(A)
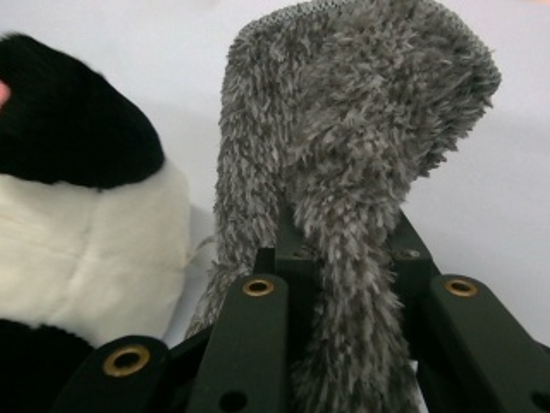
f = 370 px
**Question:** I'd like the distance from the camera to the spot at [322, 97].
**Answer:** approximately 10.1 cm

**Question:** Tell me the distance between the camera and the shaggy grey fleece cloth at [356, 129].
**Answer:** approximately 8.9 cm

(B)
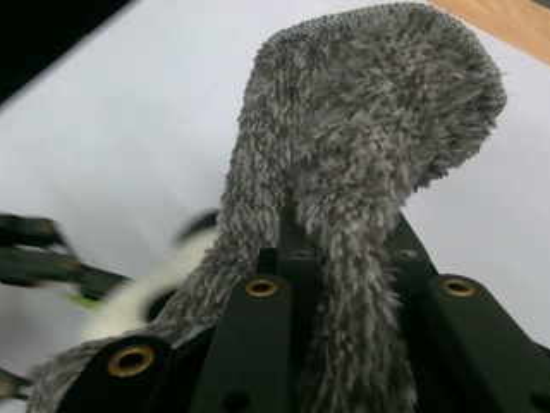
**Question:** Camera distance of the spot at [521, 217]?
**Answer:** approximately 22.4 cm

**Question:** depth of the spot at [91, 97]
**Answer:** approximately 35.0 cm

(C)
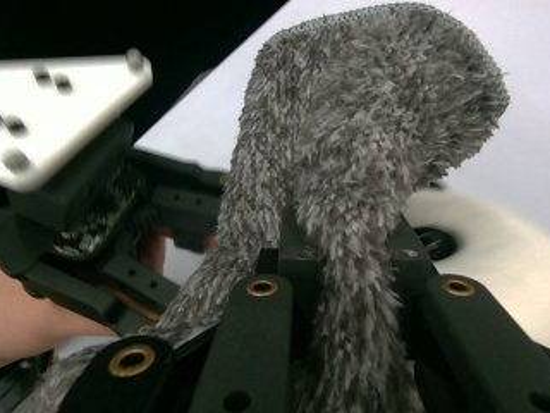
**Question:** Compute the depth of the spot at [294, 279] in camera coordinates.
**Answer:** approximately 7.8 cm

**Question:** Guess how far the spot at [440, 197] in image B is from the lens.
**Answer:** approximately 24.1 cm

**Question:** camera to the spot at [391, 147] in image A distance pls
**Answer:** approximately 8.8 cm

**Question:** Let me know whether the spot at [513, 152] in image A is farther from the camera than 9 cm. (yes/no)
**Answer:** yes

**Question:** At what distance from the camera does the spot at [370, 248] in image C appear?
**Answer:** approximately 7.7 cm

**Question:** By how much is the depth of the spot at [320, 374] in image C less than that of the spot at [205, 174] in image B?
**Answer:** 21.8 cm

